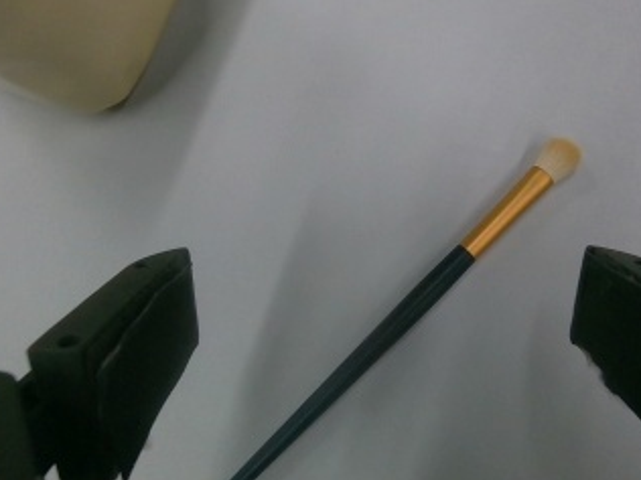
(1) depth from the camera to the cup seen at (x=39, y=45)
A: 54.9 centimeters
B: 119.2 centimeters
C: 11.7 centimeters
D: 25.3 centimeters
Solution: C
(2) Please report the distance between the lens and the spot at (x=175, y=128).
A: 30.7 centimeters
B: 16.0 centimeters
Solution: B
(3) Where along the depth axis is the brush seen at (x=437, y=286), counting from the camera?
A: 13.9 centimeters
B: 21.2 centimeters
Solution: A
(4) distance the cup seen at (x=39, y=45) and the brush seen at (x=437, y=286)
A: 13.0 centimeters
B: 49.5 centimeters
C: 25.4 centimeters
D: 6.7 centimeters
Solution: A
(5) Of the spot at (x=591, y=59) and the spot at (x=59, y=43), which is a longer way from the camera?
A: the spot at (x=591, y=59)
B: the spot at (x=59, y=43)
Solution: A
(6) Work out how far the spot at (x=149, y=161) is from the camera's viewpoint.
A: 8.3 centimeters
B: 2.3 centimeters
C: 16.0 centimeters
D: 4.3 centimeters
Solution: C
